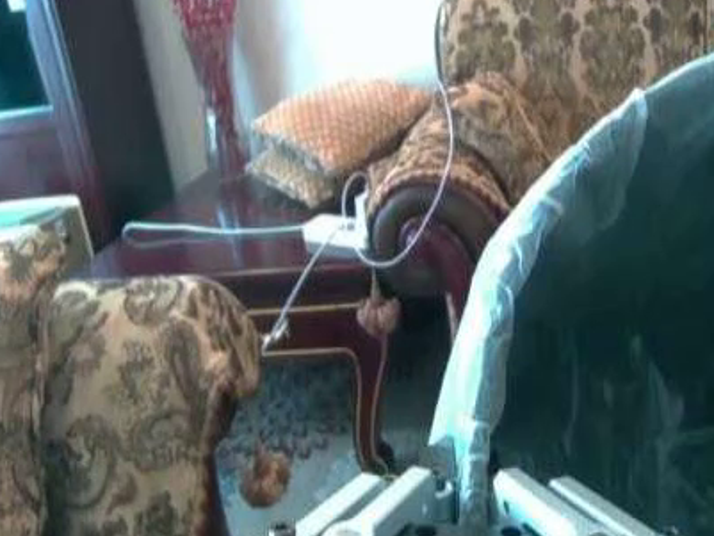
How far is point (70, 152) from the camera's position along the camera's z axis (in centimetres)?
198.4

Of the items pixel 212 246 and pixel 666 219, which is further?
pixel 212 246

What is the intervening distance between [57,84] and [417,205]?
131.8cm

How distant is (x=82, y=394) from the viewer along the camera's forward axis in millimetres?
869

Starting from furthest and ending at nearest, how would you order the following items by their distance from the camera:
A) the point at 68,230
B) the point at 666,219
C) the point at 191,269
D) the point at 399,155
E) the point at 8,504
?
the point at 68,230 → the point at 191,269 → the point at 399,155 → the point at 8,504 → the point at 666,219

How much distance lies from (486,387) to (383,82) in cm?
169.7

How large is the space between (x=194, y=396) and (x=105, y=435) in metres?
0.125

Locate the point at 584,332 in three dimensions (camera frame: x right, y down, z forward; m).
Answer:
(0.105, 0.022, 0.254)

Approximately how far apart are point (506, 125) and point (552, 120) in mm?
390

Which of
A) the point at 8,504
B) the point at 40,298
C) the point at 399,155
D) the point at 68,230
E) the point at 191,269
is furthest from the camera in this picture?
the point at 68,230

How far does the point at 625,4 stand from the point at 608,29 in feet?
0.225

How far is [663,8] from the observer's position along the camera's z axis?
1513 millimetres

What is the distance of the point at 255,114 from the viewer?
2.228 meters

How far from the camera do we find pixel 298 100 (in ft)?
5.945

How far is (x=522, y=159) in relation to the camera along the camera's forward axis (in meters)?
1.288

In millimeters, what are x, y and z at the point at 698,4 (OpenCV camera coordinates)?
(954, -553, 1503)

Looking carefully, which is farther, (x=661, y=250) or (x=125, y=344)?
(x=125, y=344)

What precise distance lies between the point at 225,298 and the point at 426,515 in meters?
0.896

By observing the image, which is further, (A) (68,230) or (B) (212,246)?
(A) (68,230)

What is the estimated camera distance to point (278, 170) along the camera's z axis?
5.739ft

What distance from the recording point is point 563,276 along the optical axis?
23.0cm

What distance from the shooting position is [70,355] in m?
0.891

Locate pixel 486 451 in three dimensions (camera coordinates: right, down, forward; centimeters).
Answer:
(4.1, 4.3, 17.8)
